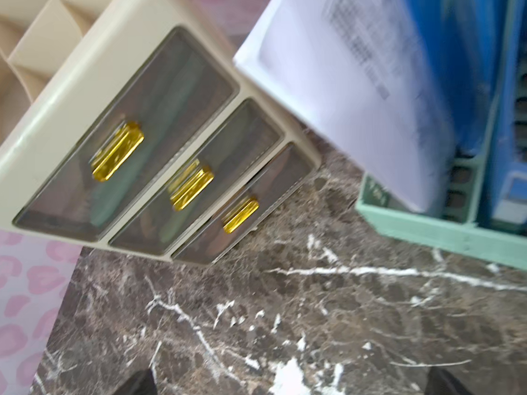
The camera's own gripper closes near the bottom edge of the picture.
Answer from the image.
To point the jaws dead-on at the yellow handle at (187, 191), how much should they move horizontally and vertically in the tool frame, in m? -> Left by 0.093 m / down by 0.023 m.
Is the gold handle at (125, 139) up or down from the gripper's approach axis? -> Up.
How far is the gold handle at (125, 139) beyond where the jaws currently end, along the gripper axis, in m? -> ~0.147 m.
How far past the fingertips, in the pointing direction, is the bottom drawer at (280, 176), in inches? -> ~10.3 in.
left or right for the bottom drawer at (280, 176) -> Left.
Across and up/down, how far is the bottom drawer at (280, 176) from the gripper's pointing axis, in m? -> Left by 0.011 m / down by 0.034 m.
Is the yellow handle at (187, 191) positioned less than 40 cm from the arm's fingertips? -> Yes.
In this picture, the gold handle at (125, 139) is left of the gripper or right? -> Left.
